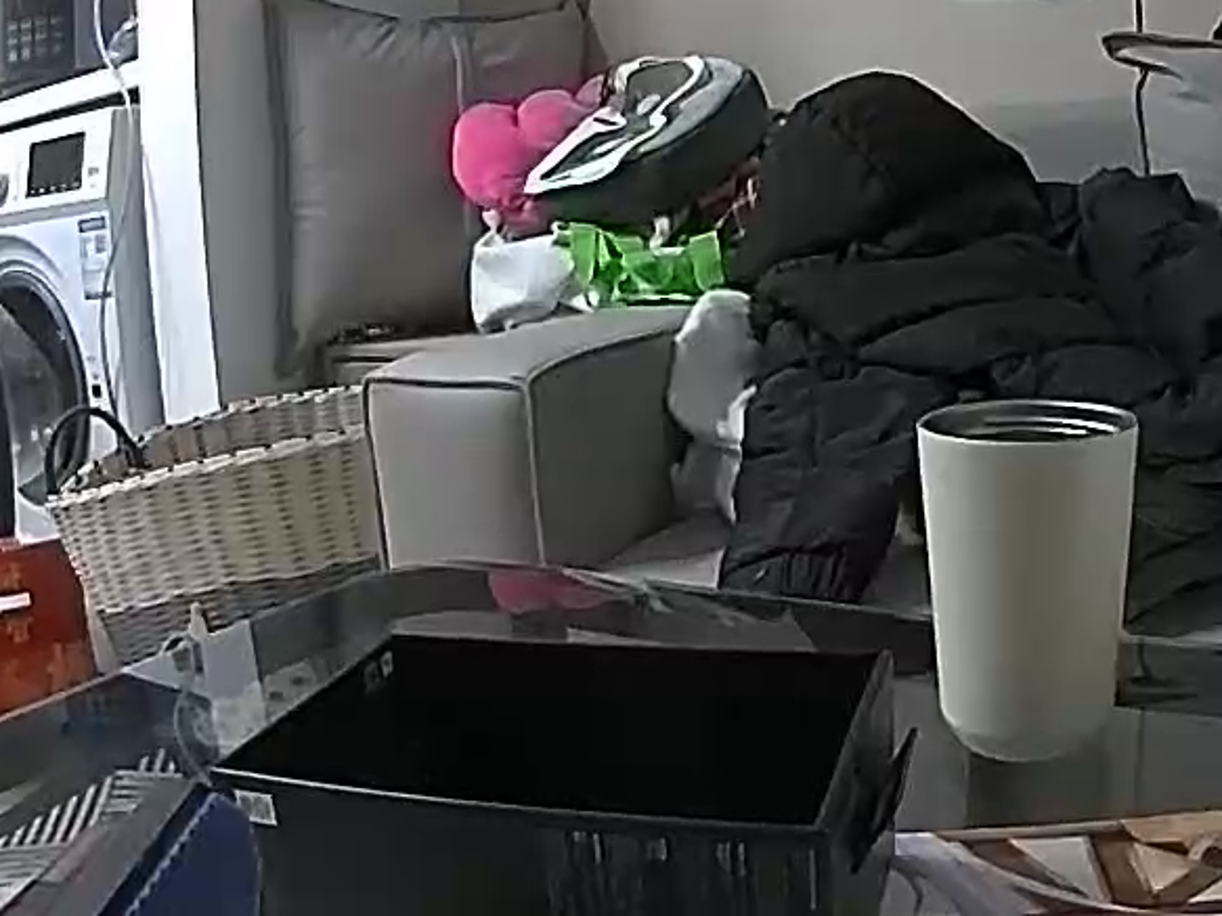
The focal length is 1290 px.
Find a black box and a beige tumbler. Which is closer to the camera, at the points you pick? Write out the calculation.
Black box: at (627, 843), depth: about 29.9 cm
Beige tumbler: at (1023, 485), depth: about 44.9 cm
Depths: 29.9 < 44.9
Closer to the camera: black box
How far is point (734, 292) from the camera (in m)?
1.310
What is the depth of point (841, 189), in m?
1.249
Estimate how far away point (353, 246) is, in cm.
156.6
